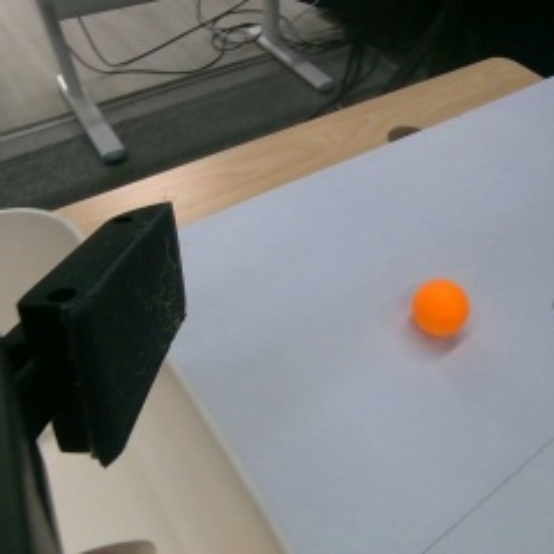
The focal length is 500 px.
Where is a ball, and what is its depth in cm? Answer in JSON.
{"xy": [442, 308], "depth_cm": 34.1}
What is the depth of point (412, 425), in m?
0.318
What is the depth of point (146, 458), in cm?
29.0
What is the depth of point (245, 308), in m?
0.369
